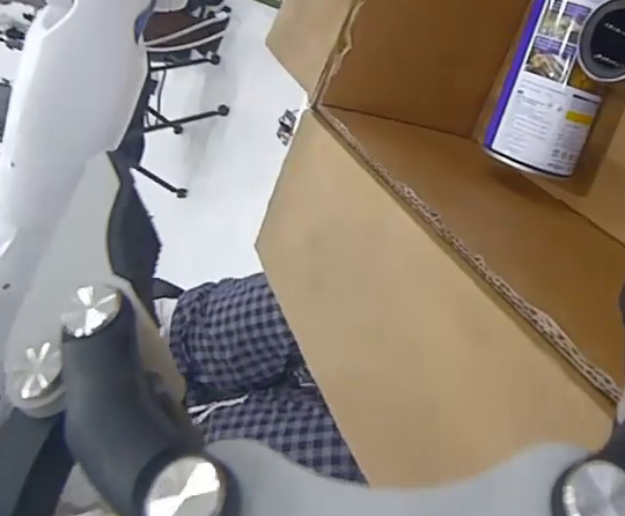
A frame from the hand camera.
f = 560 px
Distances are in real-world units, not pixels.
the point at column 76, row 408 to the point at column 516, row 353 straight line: 18.0 centimetres
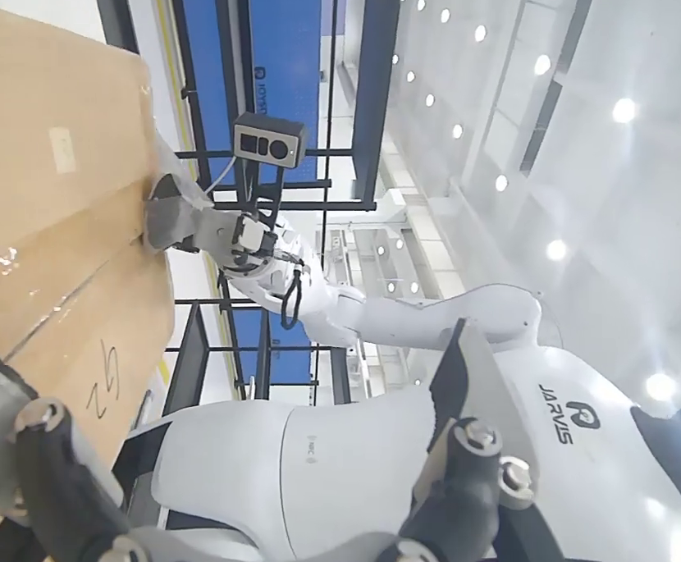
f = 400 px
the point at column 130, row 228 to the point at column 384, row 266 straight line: 533.7 centimetres
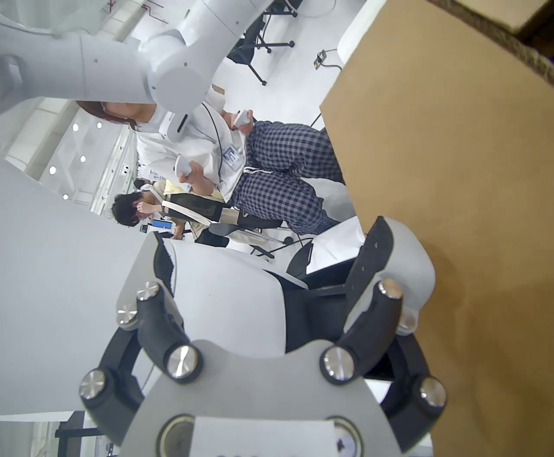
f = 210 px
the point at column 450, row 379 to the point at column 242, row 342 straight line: 22.6 centimetres
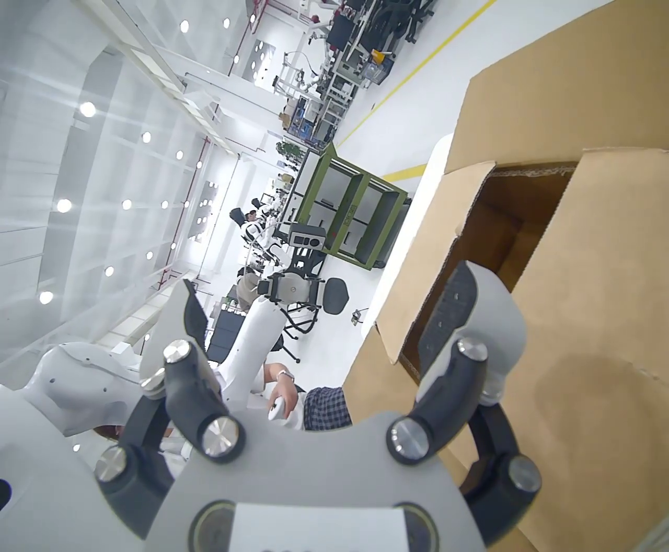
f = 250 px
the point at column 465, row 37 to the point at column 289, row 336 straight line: 376.0 centimetres
